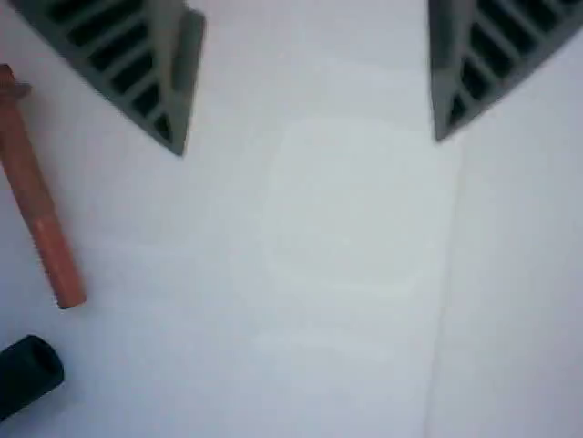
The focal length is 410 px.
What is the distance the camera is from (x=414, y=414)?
268mm

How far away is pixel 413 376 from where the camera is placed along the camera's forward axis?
0.270 meters

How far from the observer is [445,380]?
0.268 metres

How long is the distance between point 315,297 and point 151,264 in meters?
0.116

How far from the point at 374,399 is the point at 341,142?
0.565 feet

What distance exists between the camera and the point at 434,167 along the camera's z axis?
0.919ft

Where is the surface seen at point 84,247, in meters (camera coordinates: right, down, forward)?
(-0.145, 0.020, 0.289)

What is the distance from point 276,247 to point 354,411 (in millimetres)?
119

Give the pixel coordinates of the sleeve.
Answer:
(25, 373)

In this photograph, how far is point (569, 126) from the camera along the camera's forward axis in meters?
0.276

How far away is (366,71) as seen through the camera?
28.8 centimetres

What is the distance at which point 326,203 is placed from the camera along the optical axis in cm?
28.4

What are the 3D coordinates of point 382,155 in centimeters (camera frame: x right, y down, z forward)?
(6.3, -4.4, 28.3)

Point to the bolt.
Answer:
[37,196]

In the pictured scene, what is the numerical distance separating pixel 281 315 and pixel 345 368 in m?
0.055

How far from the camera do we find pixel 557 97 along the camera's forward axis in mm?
278
